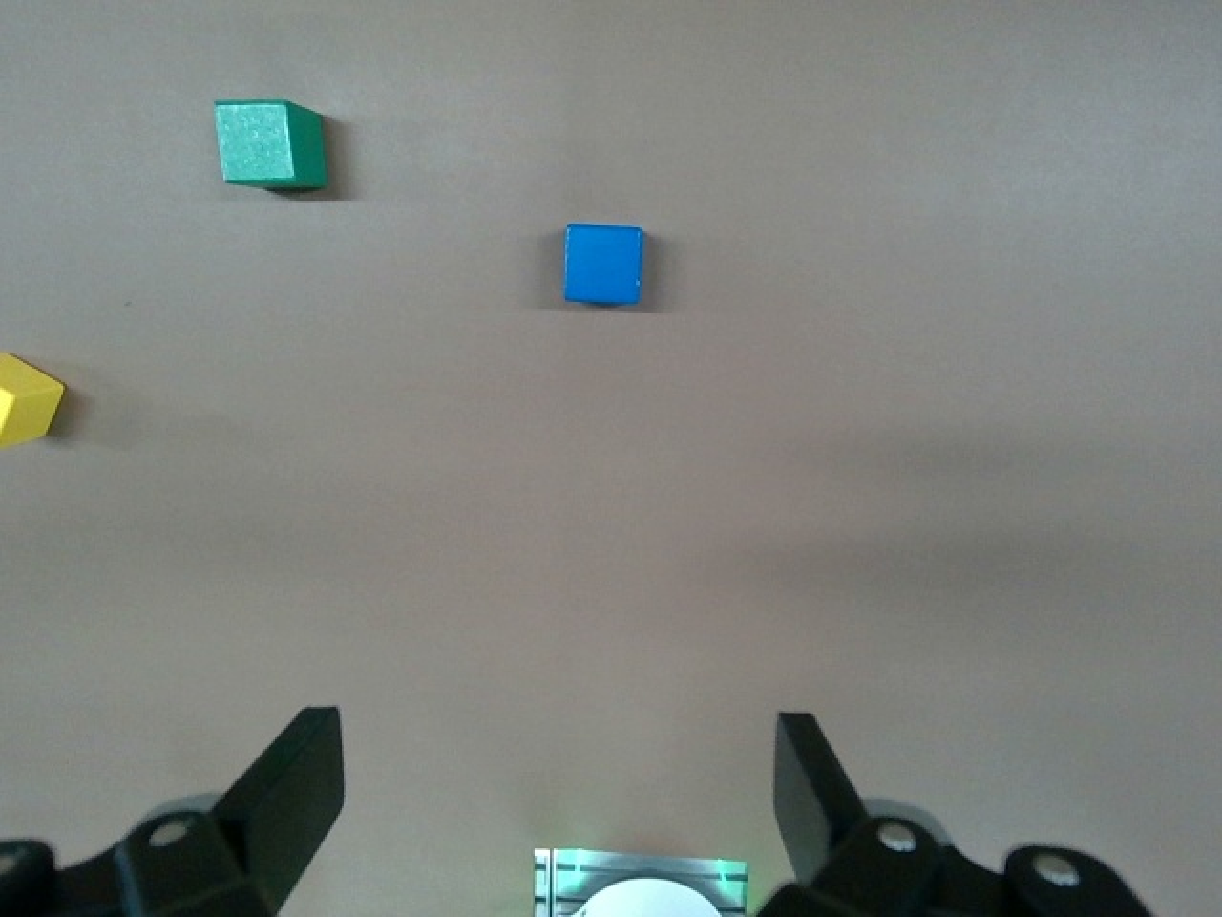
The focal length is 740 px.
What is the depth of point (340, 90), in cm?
50.3
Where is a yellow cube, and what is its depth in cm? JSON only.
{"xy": [31, 396], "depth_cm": 53.3}
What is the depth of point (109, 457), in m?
0.582
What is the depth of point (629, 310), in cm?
53.6
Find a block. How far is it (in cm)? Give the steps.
Pixel: (270, 138)
Opposite edges: (271, 100), (271, 188)
Size in the image = 188 - 100 = 88 px
Actual size: about 5.3 cm
Distance from the camera = focal length * actual size / size in the image = 740 * 5.3 / 88 = 44.6 cm
